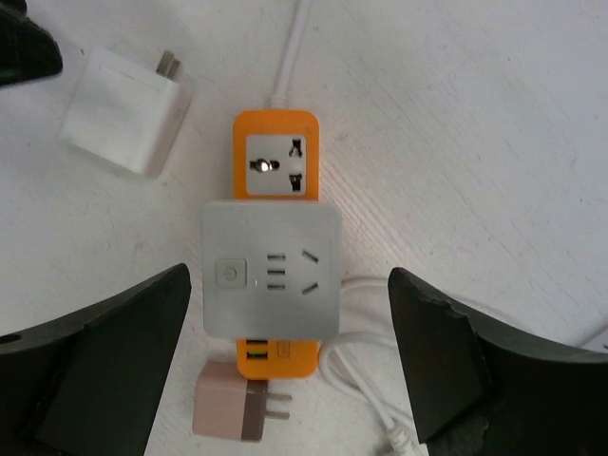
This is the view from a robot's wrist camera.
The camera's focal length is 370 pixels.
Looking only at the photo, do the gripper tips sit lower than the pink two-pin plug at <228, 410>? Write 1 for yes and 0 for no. 0
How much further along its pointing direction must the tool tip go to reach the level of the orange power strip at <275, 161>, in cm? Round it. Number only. 8
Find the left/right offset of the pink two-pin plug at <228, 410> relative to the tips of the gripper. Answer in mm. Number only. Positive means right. -41
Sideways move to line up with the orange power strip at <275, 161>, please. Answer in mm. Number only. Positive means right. -10
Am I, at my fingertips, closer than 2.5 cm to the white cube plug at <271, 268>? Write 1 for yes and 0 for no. 1
